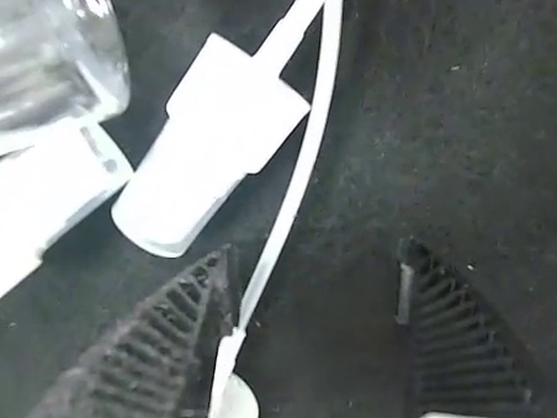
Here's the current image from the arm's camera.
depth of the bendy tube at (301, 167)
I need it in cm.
13
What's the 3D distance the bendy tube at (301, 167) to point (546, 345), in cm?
8
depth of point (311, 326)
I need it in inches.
5
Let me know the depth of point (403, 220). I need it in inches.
5
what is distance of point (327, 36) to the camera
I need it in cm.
12
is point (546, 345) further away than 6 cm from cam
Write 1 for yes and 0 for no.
1
